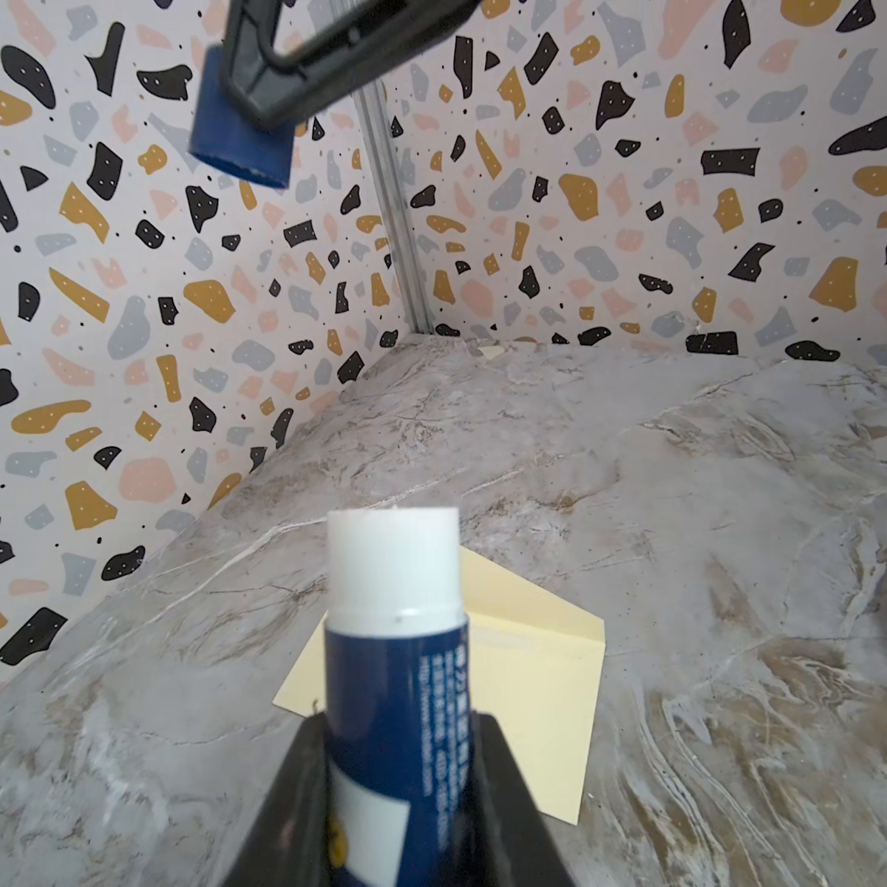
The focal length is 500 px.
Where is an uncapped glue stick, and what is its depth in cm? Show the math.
Position in the image: (394, 614)
Edges: (327, 699), (468, 696)
Size in pixels = sqrt((468 - 327)**2 + (699 - 696)**2) = 141 px
Actual size ~ 2.1 cm
Depth = focal length * actual size / size in pixels = 500 * 2.1 / 141 = 7.4 cm
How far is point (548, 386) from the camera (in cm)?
59.9
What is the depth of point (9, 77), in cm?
40.9
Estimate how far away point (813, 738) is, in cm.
27.3
